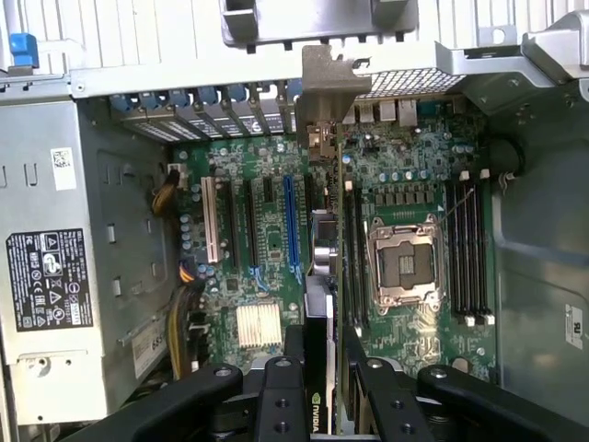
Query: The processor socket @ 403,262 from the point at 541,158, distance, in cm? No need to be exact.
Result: Approximately 15 cm.
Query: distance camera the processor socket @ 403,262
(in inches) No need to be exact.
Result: About 15 in from the camera.
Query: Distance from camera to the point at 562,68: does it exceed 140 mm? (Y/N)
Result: Y
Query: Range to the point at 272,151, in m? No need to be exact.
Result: 0.37 m from the camera.
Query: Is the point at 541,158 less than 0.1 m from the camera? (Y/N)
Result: N
